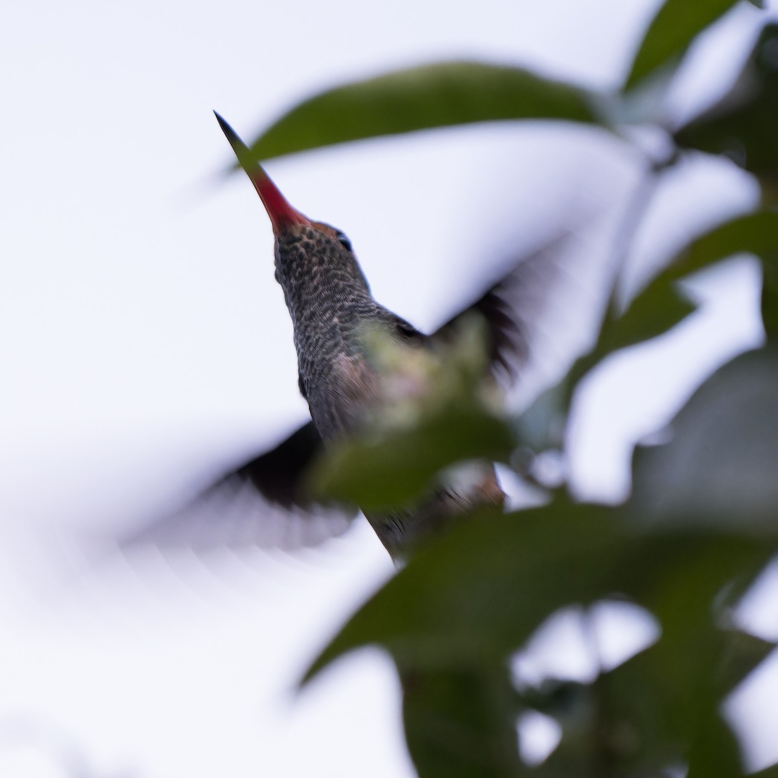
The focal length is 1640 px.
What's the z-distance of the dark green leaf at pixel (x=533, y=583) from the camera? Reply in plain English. The distance between the lens and the dark green leaf at pixel (x=533, y=583) is 228 millimetres.
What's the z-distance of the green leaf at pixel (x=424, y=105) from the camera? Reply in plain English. The distance between the lens and the green leaf at pixel (x=424, y=105) is 257 millimetres.
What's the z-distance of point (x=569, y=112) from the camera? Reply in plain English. The distance between the lens and point (x=569, y=112) is 255 millimetres.
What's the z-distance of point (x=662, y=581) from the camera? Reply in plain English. The distance between the lens and point (x=662, y=581) is 225 millimetres.
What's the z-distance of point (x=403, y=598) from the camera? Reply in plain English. The distance between the lens and point (x=403, y=598) is 228 millimetres.
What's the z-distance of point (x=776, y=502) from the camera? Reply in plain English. The distance between the lens and point (x=776, y=502) is 213 millimetres.
